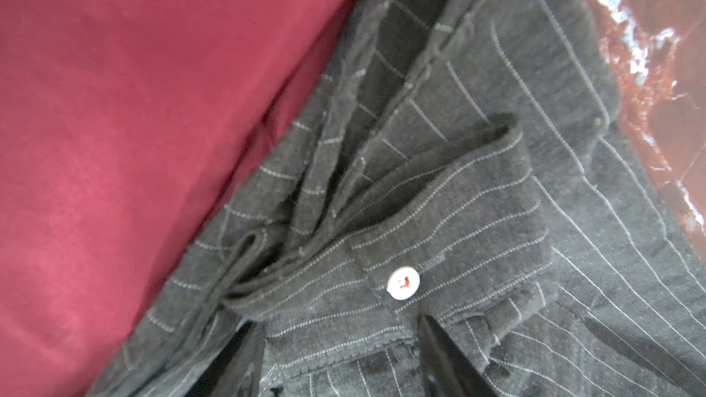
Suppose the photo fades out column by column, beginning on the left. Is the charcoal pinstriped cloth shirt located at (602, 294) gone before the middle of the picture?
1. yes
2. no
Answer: 2
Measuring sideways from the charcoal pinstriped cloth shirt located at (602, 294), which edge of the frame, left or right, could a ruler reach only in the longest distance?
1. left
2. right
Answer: 1
